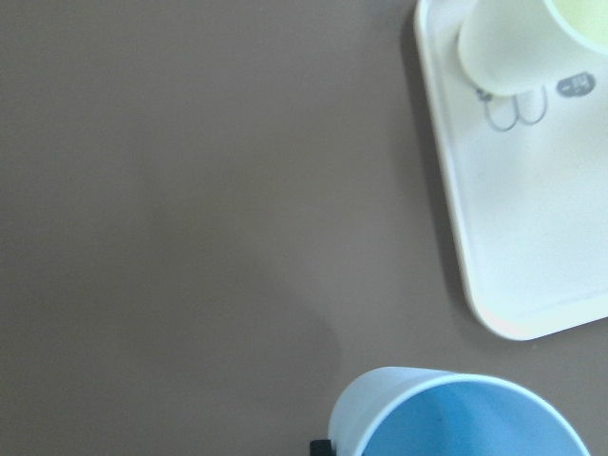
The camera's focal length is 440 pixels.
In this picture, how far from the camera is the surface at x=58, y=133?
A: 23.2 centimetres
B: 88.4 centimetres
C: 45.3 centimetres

A: 23.2 centimetres

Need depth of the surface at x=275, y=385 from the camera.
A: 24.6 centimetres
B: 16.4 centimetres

A: 24.6 centimetres

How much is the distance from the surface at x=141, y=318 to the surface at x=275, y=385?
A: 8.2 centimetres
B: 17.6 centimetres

A: 8.2 centimetres

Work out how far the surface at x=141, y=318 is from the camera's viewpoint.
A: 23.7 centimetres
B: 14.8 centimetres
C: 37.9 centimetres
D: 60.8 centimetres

A: 23.7 centimetres

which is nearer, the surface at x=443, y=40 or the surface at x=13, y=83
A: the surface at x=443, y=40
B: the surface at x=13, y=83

B: the surface at x=13, y=83

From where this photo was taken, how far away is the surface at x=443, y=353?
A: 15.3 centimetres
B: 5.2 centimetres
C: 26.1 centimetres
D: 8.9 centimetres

C: 26.1 centimetres

